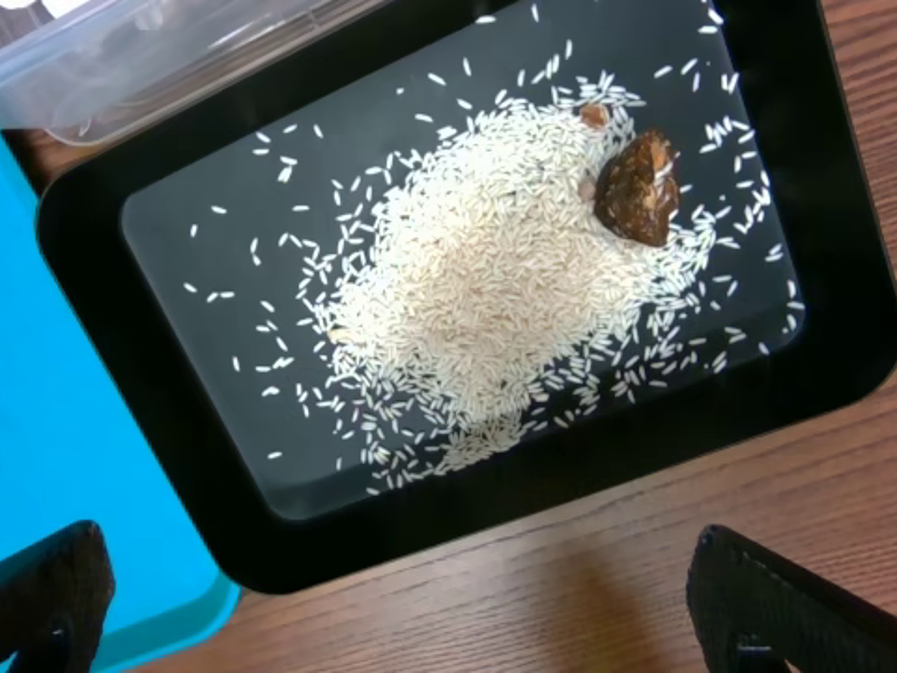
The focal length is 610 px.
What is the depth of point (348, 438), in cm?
27.2
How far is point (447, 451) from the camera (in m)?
0.269
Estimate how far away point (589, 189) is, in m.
0.230
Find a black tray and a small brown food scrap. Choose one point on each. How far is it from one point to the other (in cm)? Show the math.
Black tray: at (286, 539), depth ≈ 27.9 cm
Small brown food scrap: at (636, 206), depth ≈ 20.4 cm
Gap across the image ≈ 19.0 cm
Depth gap = 27.9 - 20.4 = 7.5 cm
Straight-line distance = √(gap across the image² + depth gap²) = √(19.0² + 7.5²) = 20.4 cm
